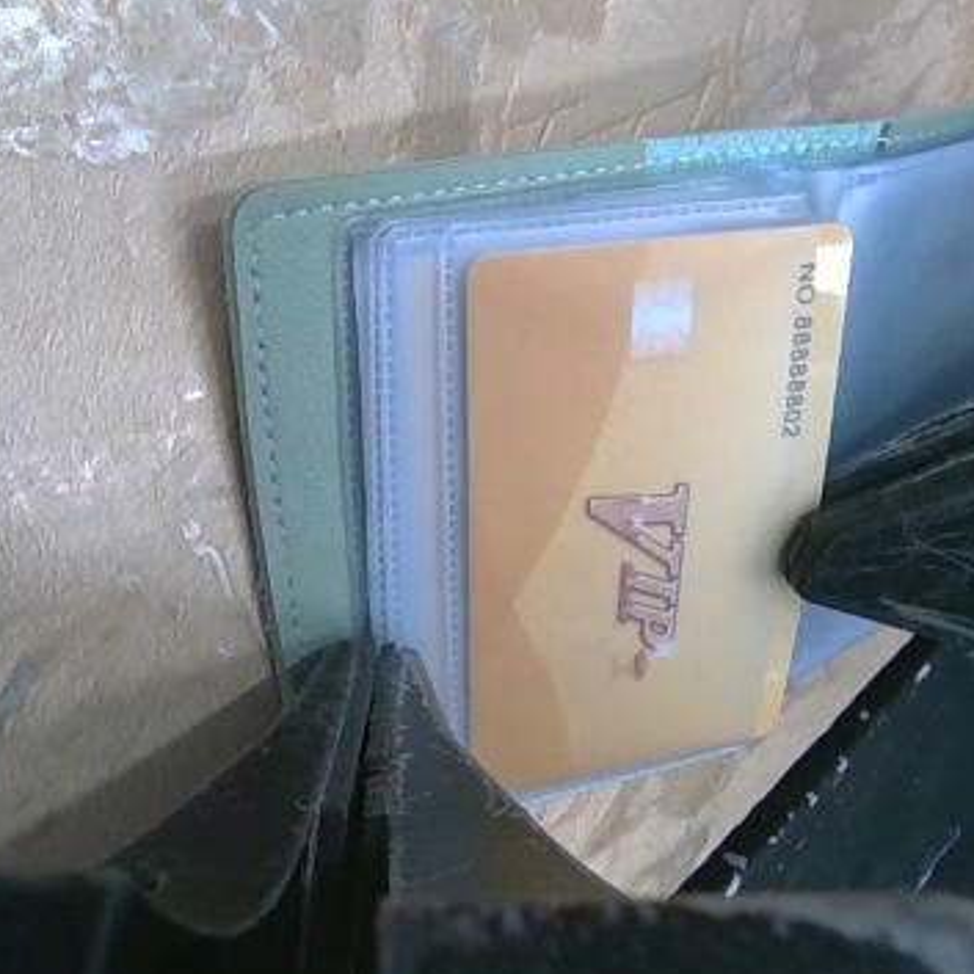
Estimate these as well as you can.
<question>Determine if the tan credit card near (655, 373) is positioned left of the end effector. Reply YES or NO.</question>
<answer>NO</answer>
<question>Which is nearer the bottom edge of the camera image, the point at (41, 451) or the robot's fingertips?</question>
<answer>the robot's fingertips</answer>
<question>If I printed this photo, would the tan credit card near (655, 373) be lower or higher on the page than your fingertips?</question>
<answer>higher</answer>
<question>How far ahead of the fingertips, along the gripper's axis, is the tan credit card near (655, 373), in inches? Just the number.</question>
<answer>1.0</answer>
